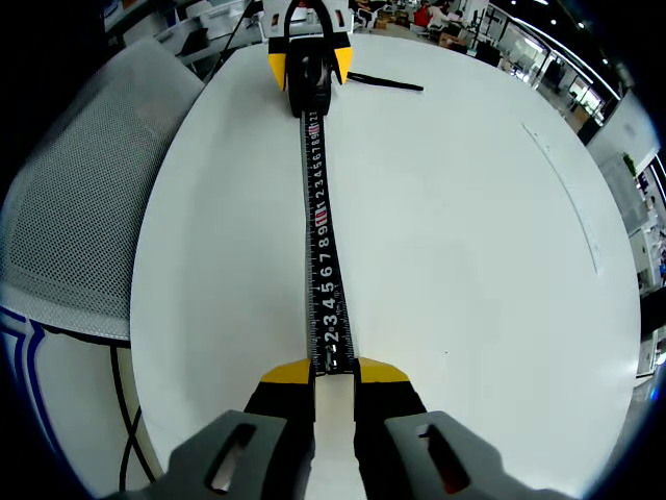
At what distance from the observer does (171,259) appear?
5.73 inches

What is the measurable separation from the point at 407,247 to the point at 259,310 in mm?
110

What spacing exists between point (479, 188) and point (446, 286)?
11.1 centimetres

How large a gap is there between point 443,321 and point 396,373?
68 millimetres

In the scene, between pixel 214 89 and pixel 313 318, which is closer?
pixel 313 318

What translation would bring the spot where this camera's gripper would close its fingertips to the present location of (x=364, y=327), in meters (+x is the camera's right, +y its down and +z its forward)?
(0.014, -0.018, 0.007)

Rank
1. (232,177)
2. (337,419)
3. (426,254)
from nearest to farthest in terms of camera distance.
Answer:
(337,419) → (426,254) → (232,177)

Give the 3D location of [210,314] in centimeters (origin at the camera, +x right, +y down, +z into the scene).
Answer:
(-8.8, 3.9, 13.2)

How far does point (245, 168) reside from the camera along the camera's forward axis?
175 mm

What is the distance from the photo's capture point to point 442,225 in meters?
0.16

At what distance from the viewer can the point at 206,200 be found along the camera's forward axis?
0.16 metres

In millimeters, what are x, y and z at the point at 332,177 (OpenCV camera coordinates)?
(-3, -65, 170)

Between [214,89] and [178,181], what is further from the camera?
[214,89]

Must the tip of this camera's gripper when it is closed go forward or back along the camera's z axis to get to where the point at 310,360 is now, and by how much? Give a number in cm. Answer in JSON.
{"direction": "back", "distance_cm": 2.6}

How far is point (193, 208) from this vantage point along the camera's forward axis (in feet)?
0.53

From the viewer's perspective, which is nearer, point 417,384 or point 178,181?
point 417,384

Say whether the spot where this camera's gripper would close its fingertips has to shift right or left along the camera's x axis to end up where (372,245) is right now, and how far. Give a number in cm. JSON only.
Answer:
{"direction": "right", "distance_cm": 2.1}

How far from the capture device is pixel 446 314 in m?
0.13

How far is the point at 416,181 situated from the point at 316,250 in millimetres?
104

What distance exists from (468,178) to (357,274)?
147 millimetres

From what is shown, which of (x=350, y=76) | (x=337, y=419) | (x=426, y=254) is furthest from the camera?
(x=350, y=76)

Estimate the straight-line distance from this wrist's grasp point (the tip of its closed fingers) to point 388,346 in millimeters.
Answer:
30

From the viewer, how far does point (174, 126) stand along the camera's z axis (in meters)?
0.22

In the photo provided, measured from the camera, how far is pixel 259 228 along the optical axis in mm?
154

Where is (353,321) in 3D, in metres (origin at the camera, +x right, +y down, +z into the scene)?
(0.011, 0.040, 0.133)

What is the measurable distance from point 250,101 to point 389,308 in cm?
29.2

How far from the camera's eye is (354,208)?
16.0 cm
